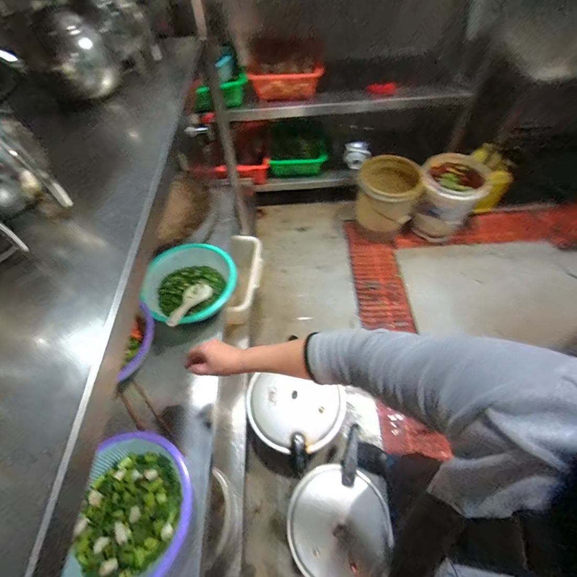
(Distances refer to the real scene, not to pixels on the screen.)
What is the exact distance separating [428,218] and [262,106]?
103.5 centimetres

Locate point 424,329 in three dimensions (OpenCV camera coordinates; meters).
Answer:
(0.678, 0.205, 1.551)

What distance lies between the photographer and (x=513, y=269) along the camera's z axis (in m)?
1.610

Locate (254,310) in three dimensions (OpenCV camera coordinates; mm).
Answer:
(-164, 105, 1505)

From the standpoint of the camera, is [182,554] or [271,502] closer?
[182,554]

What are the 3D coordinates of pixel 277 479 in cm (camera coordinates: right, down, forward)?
(-4.1, 70.4, 114.3)

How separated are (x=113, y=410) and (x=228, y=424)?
510 millimetres

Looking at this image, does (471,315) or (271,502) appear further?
(471,315)

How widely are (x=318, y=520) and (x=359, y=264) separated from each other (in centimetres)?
117.3

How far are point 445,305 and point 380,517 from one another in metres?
1.024

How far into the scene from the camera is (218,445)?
3.521 feet

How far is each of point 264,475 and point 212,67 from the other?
135.1 centimetres

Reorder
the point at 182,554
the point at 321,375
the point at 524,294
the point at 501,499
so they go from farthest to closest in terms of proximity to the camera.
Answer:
the point at 524,294 > the point at 182,554 > the point at 321,375 > the point at 501,499

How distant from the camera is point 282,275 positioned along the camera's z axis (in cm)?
164.8

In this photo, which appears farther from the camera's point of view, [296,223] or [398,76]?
[296,223]

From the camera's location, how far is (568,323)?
55.89 inches

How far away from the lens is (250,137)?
6.046 ft

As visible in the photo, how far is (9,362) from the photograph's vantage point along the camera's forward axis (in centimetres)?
39.8

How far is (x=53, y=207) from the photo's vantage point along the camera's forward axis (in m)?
0.431

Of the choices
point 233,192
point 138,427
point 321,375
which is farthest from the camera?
point 233,192

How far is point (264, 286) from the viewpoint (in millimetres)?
1532

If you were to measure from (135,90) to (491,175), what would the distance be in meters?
1.690

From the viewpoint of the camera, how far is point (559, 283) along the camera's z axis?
5.015 feet
